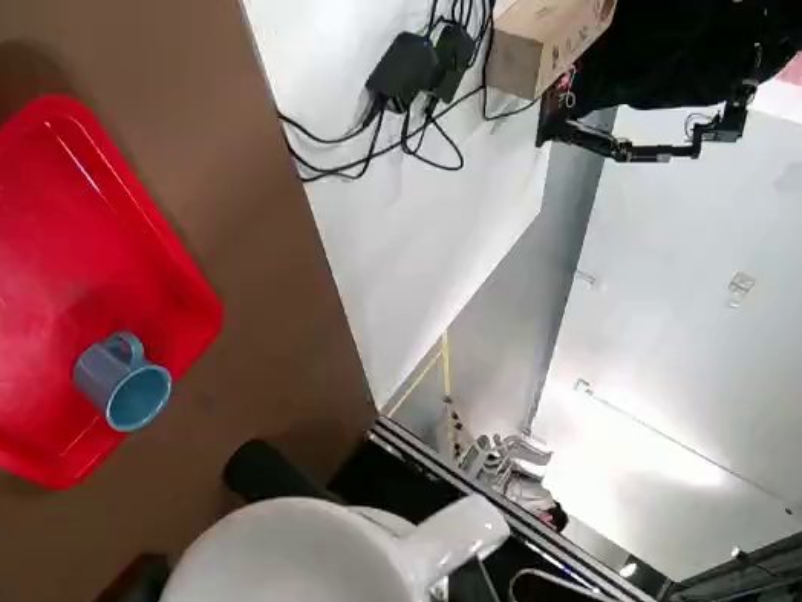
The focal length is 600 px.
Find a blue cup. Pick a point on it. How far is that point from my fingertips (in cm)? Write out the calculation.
Where the fingertips would meet: at (309, 568), depth: about 15.6 cm
Blue cup: at (115, 376), depth: about 55.6 cm
Ahead = object depth - fingertip depth = 55.6 - 15.6 = 40.0 cm
Right of the fingertips: about -20.3 cm
Down from the fingertips: about -5.1 cm
Total distance = sqrt(ahead^2 + right^2 + down^2) = sqrt(40.0^2 + (-20.3)^2 + (-5.1)^2) = 45.1 cm
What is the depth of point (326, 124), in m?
0.709
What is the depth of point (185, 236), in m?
0.616
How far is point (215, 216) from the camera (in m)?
0.635
